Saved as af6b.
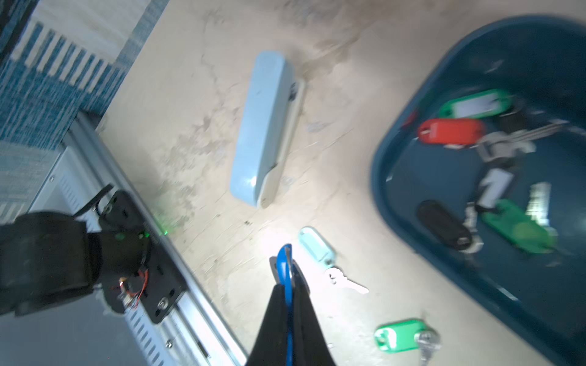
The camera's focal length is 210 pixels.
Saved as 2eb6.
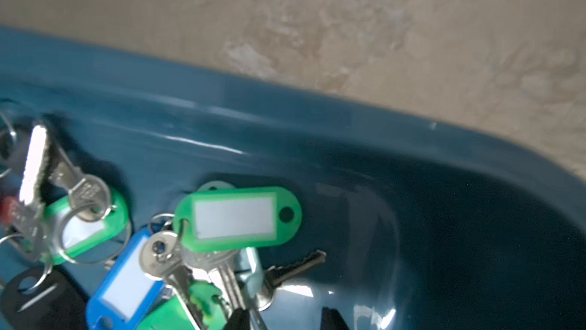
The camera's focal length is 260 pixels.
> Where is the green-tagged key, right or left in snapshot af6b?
Right
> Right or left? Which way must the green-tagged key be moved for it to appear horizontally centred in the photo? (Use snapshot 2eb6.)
Right
